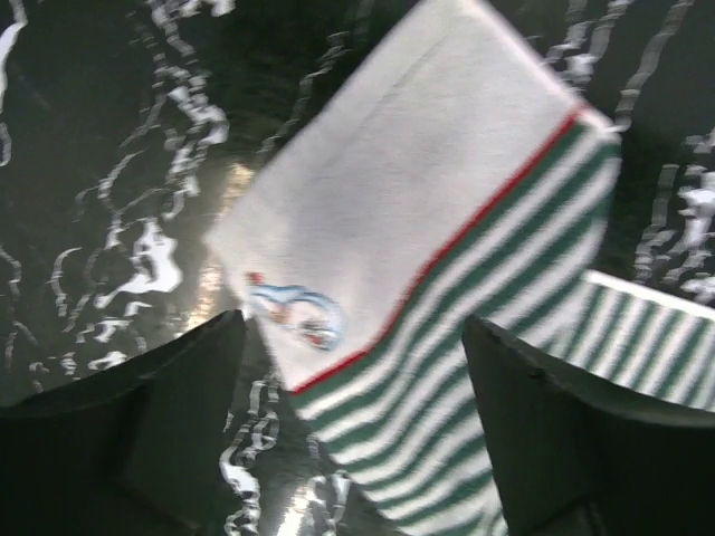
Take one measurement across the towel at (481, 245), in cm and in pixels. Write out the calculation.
Physical size: about 22.4 cm
Edges: (312, 427), (602, 116)
Size in pixels = sqrt((602 - 312)^2 + (427 - 116)^2) = 425 px
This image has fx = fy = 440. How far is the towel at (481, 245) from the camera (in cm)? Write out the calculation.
Distance = focal length * physical size / size in pixels = 440 * 22.4 / 425 = 23.2 cm
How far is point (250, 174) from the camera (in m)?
0.21
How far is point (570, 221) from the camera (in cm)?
22.4
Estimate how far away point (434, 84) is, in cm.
20.6
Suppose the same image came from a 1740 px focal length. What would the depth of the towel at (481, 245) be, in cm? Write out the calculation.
Distance = focal length * physical size / size in pixels = 1740 * 22.4 / 425 = 91.7 cm
